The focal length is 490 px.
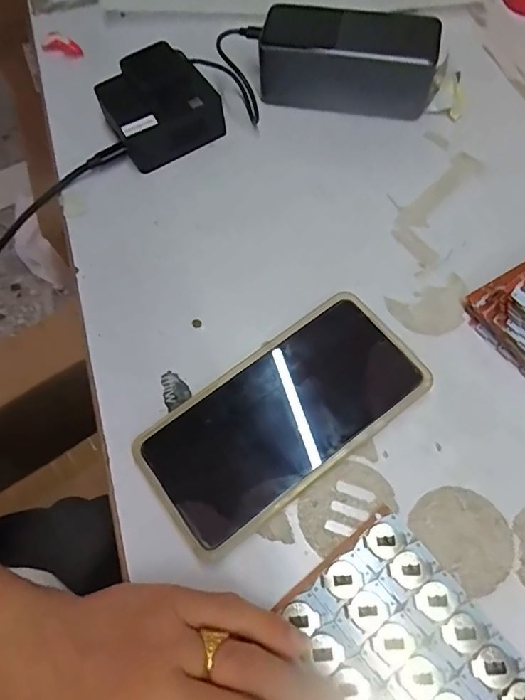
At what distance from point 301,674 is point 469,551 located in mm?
106

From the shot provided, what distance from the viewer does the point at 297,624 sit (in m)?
0.24

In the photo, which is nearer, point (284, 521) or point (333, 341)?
point (284, 521)

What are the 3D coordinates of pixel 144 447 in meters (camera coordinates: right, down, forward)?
(-0.068, 0.056, 0.281)

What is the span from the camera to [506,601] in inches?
9.85

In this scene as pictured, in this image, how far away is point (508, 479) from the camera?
0.28 metres

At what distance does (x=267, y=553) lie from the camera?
263 millimetres

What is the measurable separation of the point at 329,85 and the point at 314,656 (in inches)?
15.06

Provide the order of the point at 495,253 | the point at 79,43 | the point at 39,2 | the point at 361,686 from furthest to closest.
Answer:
the point at 39,2 → the point at 79,43 → the point at 495,253 → the point at 361,686

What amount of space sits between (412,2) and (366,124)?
145 millimetres

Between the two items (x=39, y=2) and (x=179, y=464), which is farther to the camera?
(x=39, y=2)

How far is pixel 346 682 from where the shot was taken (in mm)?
234

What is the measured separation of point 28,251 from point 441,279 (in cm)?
111.1

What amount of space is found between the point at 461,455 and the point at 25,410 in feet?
2.08

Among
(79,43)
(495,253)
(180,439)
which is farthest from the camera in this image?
(79,43)

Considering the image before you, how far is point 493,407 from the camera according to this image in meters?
0.29

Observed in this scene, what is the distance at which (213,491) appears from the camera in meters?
0.27

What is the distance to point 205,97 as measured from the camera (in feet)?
1.21

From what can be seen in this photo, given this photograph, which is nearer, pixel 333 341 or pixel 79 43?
pixel 333 341

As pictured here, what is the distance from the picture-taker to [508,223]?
1.124ft

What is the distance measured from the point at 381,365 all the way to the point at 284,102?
238mm

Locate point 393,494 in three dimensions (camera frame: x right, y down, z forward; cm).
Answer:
(7.3, 8.1, 27.3)

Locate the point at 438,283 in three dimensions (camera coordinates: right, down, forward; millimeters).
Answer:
(118, -45, 329)
